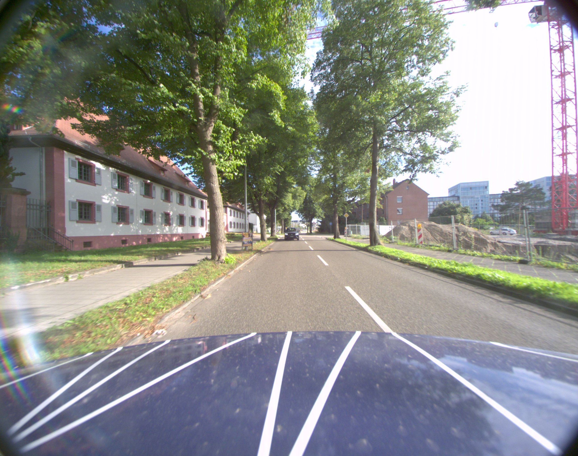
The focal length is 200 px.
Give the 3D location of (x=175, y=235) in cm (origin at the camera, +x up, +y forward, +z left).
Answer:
(-63, 2618, 1482)

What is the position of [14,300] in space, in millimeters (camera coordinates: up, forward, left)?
(-1584, 4567, 6197)

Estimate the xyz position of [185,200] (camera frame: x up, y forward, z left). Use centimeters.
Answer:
(425, 2885, 1483)

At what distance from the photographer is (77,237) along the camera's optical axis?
47.0 feet

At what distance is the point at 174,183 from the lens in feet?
82.7

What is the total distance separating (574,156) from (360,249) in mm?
47649

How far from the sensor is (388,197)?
47.1 m

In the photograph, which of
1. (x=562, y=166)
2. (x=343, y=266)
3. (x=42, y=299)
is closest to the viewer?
(x=42, y=299)

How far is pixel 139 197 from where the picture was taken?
796 inches

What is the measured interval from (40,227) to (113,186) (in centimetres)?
556

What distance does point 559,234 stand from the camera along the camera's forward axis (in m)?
34.7

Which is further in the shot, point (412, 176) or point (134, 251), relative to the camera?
point (412, 176)

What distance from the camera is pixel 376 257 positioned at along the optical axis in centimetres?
1111

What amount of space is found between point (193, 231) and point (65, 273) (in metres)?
26.1

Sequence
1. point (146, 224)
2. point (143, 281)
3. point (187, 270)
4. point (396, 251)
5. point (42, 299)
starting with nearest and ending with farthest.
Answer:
point (42, 299) < point (143, 281) < point (187, 270) < point (396, 251) < point (146, 224)

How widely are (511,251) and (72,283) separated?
111 feet

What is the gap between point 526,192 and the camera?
211 ft

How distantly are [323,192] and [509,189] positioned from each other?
262 feet

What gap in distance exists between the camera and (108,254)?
10945 millimetres

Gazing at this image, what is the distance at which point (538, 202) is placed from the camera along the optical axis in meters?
62.2

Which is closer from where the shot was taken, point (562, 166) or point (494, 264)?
point (494, 264)

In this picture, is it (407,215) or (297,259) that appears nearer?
(297,259)

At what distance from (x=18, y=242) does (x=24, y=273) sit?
29.0ft
